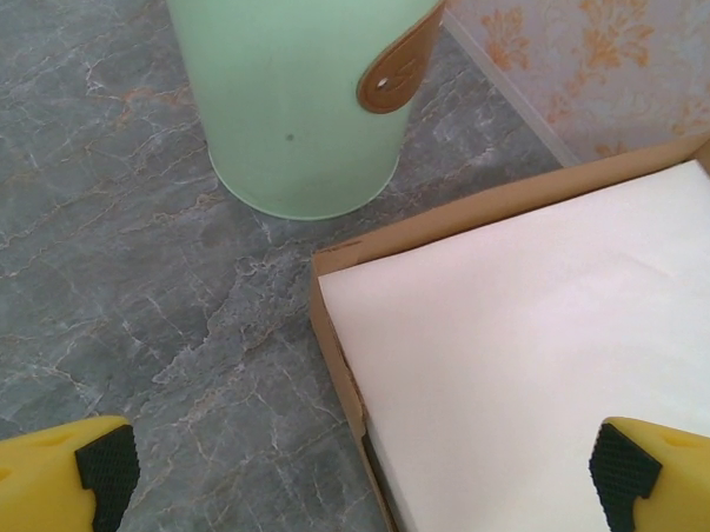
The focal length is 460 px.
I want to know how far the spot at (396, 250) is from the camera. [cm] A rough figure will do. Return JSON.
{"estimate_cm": 19}
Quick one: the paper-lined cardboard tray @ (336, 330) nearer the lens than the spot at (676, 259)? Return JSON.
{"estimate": true}
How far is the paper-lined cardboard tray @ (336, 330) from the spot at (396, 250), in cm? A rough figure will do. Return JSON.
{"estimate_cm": 4}
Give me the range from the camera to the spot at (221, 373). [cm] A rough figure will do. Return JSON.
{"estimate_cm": 20}
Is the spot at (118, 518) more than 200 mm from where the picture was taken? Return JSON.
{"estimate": false}
